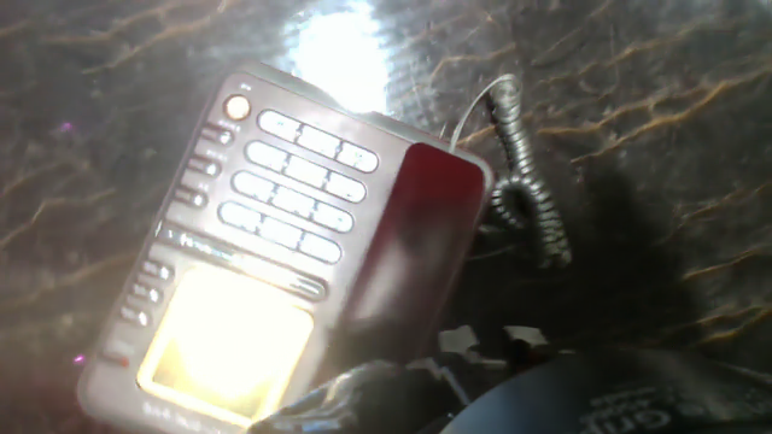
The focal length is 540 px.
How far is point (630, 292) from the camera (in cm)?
35.7
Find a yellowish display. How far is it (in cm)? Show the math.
Position in the image: (234, 329)
Edge pixels: (163, 318), (290, 374)
Apparent size = √((290 - 163)² + (374 - 318)²) = 139 px
Actual size ≈ 7.3 cm
Distance from the camera = focal length × actual size / apparent size = 540 × 7.3 / 139 = 28.4 cm
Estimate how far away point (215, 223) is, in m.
0.295
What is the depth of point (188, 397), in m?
0.291
